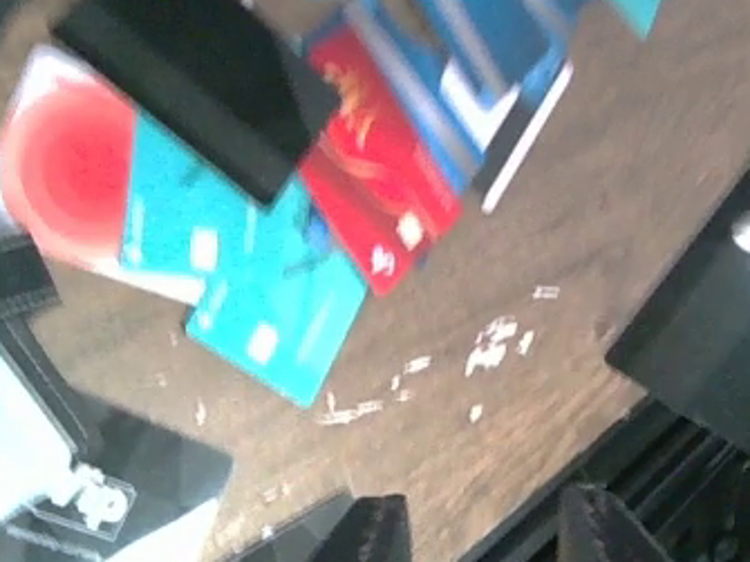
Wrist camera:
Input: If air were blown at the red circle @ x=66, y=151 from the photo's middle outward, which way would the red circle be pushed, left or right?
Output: left
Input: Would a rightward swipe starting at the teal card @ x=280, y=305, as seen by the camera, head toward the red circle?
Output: no
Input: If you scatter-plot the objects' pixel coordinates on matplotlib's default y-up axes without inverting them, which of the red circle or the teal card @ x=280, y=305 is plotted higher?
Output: the teal card
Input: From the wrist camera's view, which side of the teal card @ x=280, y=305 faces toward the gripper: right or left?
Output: right
